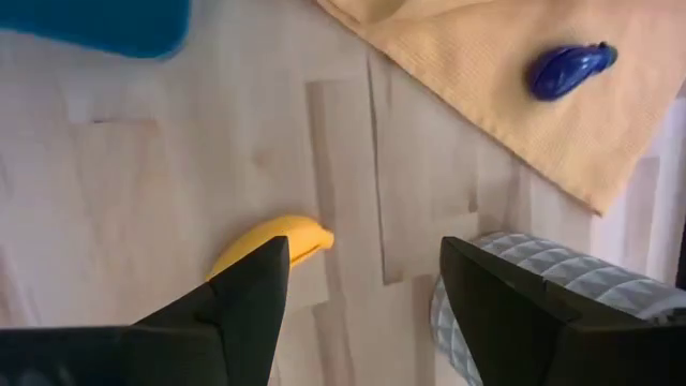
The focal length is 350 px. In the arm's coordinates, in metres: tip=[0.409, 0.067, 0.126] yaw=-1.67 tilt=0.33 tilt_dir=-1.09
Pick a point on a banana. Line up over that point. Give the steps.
Banana: at (311, 239)
Going straight down, the gripper lands at: (304, 185)
Gap right in the picture ≈ 0.000 m
Gap up in the picture ≈ -0.031 m
Picture right, in the arm's axes = (cos(yaw), sin(yaw)) = (cos(-1.67), sin(-1.67)) = (-0.099, -0.995)
Picture up, in the arm's axes = (-sin(yaw), cos(yaw)) = (0.995, -0.099)
Move = gap right × picture right + gap up × picture up = 0.000 × (-0.099, -0.995) + (-0.031) × (0.995, -0.099) = (-0.031, 0.003) m
Target = tip + move = (0.409, 0.067) + (-0.031, 0.003) = (0.378, 0.070) m
Length of the move = √((-0.031)² + 0.003²) = 0.031 m
Already lined up (within 0.02 m)? 0.031 ≥ 0.02, so no
